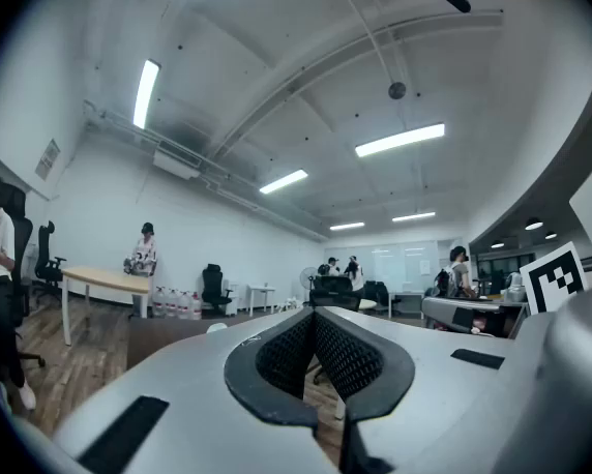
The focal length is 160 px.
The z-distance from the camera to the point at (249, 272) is 4.41 meters.
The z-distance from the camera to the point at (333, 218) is 6.72 meters.
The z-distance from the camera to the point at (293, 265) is 5.77 meters.
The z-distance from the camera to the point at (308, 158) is 3.44 meters.
